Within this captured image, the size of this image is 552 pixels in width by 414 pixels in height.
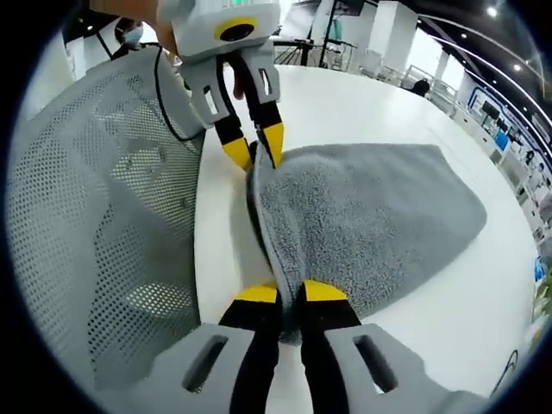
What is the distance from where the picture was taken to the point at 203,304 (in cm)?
11.0

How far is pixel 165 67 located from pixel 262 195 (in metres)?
0.24

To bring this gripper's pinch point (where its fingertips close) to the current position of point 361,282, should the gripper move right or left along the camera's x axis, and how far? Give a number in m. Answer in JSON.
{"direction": "right", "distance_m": 0.048}

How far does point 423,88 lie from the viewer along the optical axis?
1665 mm

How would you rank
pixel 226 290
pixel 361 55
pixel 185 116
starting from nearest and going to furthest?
pixel 226 290 < pixel 185 116 < pixel 361 55

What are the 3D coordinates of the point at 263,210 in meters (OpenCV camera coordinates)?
(-0.018, 0.008, 0.152)

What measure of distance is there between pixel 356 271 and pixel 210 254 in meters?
0.12

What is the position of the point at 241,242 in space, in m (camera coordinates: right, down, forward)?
(-0.036, 0.034, 0.145)

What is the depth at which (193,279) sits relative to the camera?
0.407 feet

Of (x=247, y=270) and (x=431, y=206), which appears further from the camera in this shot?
(x=431, y=206)

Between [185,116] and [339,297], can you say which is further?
[185,116]

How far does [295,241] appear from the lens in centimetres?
13.9

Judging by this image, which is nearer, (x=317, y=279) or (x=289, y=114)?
(x=317, y=279)

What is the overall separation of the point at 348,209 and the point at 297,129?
15.3 cm

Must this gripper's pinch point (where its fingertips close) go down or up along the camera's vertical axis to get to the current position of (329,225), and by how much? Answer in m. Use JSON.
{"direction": "up", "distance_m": 0.035}

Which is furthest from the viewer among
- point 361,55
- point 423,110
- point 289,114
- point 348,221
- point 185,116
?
point 361,55

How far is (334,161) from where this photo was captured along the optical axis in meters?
0.20

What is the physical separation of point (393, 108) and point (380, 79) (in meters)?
3.30

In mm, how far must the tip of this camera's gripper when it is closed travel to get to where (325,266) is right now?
21

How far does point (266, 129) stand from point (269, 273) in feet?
0.44

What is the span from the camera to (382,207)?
16.9 centimetres

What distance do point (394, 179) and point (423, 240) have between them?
0.08 m

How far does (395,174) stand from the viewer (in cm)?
20.0

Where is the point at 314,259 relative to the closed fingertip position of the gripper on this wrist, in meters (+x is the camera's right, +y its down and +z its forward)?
(0.011, -0.011, 0.007)

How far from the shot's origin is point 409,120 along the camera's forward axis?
38.3 centimetres

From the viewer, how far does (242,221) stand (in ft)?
0.52

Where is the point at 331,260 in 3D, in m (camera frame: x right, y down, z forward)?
(0.036, 0.046, 0.135)
